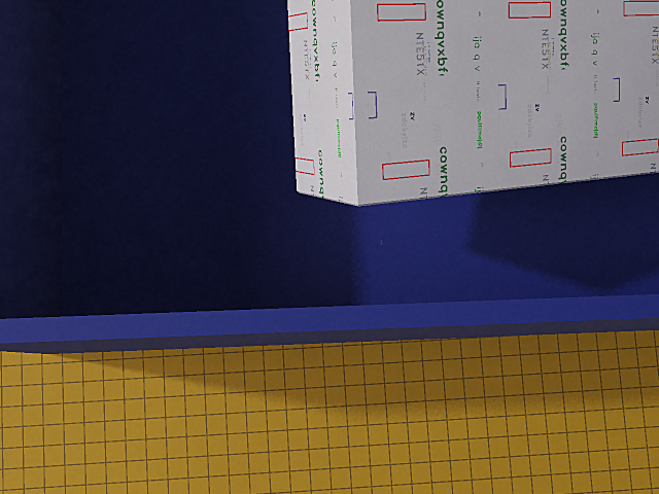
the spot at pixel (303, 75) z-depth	370 millimeters
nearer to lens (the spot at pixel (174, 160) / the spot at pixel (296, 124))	the spot at pixel (296, 124)
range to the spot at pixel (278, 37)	494 millimeters
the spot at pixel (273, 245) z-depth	480 millimeters
